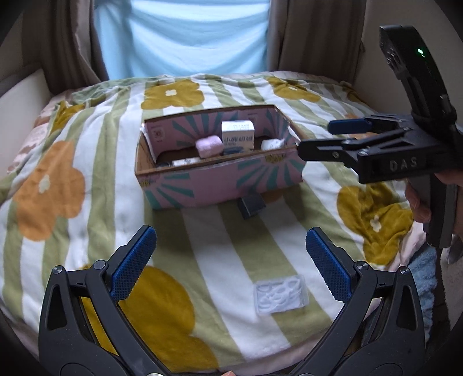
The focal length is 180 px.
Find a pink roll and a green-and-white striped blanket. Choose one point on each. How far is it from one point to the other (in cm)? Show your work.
Pink roll: at (209, 146), depth ~ 35.8 cm
Green-and-white striped blanket: at (196, 263), depth ~ 26.3 cm
Gap across the image ~ 20.2 cm
Depth gap = 35.8 - 26.3 = 9.5 cm
Straight-line distance = sqrt(gap across the image**2 + depth gap**2) = sqrt(20.2**2 + 9.5**2) = 22.3 cm
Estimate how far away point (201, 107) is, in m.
0.568
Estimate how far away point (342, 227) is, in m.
0.303
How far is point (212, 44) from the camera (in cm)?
88.6
